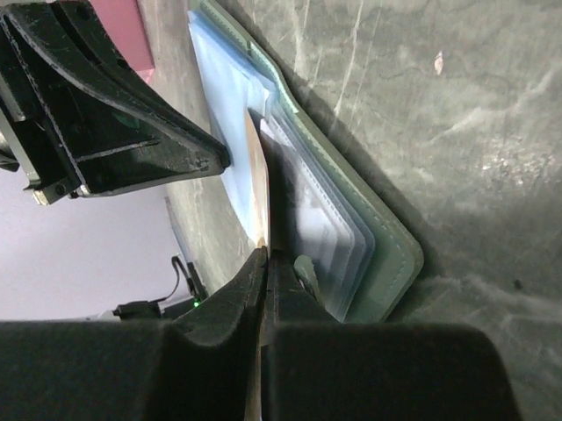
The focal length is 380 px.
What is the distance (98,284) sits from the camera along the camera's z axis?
0.847m

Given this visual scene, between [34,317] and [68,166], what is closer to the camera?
[68,166]

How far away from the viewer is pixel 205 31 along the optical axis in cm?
16.0

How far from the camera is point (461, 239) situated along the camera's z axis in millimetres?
78

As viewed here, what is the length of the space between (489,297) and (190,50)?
0.232 m

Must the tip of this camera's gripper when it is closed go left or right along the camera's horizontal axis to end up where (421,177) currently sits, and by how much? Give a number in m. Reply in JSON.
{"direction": "right", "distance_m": 0.035}

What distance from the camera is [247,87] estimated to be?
146 millimetres

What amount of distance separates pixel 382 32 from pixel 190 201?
40.4 centimetres

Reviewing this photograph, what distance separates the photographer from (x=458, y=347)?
32 mm

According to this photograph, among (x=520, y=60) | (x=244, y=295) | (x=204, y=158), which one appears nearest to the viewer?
(x=520, y=60)

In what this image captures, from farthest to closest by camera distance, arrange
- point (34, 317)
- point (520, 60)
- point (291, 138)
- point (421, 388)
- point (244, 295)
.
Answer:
point (34, 317) → point (291, 138) → point (244, 295) → point (520, 60) → point (421, 388)

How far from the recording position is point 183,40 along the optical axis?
0.253 m

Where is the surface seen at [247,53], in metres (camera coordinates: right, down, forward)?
(-0.013, -0.060, 0.144)

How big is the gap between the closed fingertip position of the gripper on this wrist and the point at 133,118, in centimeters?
11.1

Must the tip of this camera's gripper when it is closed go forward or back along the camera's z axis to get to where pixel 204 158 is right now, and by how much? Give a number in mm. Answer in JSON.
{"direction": "forward", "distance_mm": 50}

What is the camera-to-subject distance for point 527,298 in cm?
6.7

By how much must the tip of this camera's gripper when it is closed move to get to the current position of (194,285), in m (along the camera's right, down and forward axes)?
(-0.140, 0.108, 0.491)

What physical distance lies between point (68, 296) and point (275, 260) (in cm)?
85.5

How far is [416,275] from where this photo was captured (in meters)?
0.090

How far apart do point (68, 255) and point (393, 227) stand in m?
0.837

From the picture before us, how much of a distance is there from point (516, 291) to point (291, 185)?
76 millimetres

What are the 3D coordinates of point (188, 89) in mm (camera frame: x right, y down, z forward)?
(-70, -91, 286)

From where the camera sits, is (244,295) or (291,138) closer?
(244,295)

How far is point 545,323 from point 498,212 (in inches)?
0.81

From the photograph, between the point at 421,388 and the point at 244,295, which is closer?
the point at 421,388

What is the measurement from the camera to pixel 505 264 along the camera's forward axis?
0.228 ft

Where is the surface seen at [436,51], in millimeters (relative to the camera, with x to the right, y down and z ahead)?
(29, -30, 70)
